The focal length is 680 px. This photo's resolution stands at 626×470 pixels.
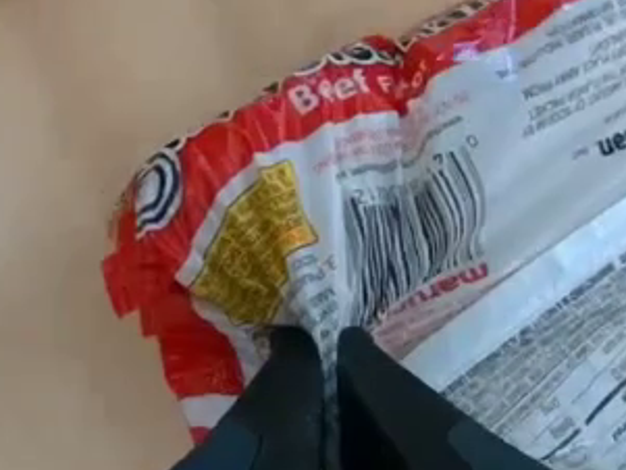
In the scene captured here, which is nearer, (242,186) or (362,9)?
(242,186)

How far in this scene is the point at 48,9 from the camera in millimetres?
144

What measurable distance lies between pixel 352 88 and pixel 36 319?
87mm

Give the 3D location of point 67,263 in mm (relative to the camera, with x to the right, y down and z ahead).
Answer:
(-56, 6, 149)

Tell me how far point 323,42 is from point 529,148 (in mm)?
58

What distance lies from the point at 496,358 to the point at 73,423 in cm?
9.5

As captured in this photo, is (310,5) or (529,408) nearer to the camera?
(529,408)

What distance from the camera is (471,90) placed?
4.93 inches

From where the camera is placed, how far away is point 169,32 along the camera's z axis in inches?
5.95

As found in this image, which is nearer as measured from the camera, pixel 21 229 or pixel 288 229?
pixel 288 229

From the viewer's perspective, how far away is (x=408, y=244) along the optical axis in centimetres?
11.9

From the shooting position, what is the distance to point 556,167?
0.420ft

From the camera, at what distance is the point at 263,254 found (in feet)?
0.361

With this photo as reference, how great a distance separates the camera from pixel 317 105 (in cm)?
11.7

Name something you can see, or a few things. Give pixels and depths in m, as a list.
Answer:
- red-edged packet (479,217): 0.124 m

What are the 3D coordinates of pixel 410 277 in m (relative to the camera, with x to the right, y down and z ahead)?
(0.017, 0.007, 0.119)

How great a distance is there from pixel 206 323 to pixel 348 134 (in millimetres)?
41

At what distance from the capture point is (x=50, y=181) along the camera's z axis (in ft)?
0.482
